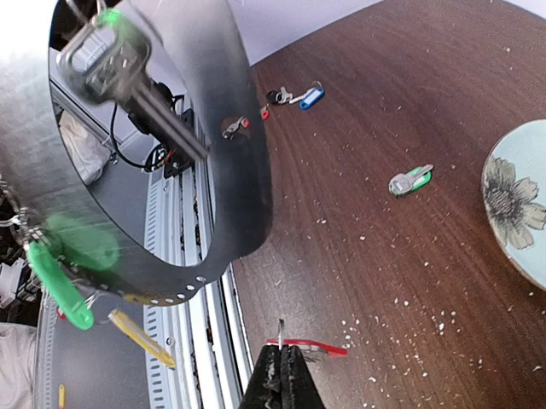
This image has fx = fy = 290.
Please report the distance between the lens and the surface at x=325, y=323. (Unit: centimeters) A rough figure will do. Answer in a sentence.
From where the picture was taken, the surface at x=325, y=323 is about 26 centimeters away.

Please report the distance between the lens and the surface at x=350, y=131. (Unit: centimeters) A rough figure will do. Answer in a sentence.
From where the picture was taken, the surface at x=350, y=131 is about 37 centimeters away.

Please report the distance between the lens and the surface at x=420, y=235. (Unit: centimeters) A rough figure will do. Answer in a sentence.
From where the picture was taken, the surface at x=420, y=235 is about 26 centimeters away.

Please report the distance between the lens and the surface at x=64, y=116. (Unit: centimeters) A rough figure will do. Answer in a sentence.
From where the picture was taken, the surface at x=64, y=116 is about 68 centimeters away.

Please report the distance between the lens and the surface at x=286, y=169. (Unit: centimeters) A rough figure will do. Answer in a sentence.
From where the picture was taken, the surface at x=286, y=169 is about 39 centimeters away.

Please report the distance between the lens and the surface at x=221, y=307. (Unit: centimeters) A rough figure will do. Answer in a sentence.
From where the picture was taken, the surface at x=221, y=307 is about 32 centimeters away.

